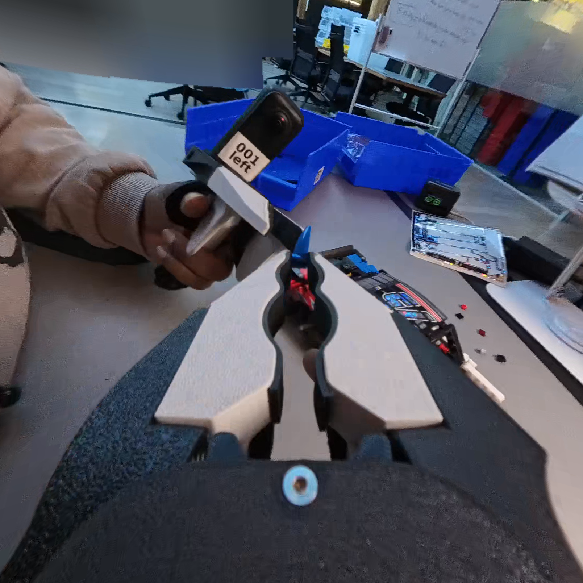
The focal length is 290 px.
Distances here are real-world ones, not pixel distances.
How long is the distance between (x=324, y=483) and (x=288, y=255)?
0.089m

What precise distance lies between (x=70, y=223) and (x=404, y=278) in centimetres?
40.7

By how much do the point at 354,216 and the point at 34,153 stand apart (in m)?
0.446

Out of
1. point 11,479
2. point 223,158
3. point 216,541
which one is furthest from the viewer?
point 223,158

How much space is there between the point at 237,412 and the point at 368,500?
32mm

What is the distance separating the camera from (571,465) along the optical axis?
10.44 inches

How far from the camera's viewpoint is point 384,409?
0.066 meters

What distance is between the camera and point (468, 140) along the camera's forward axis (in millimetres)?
4560

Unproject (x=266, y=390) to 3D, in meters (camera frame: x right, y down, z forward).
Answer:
(-0.006, 0.023, 0.071)

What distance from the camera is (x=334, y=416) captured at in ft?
0.243

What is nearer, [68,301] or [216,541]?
[216,541]

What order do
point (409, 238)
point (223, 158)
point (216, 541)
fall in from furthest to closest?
point (409, 238), point (223, 158), point (216, 541)

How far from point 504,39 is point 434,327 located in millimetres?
5864

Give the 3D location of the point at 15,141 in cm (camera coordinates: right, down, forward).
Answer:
(-25.4, -14.0, 27.6)

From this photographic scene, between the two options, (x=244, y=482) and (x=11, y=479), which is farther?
(x=11, y=479)

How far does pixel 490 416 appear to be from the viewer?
0.209ft

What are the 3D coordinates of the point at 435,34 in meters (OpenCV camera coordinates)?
(1.235, -2.196, 2.347)

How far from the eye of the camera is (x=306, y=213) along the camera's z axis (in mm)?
505

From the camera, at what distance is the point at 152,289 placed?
31.0 centimetres

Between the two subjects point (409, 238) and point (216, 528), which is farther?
point (409, 238)

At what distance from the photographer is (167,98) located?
3027mm

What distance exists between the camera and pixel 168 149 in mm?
571

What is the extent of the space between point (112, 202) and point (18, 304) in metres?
0.111
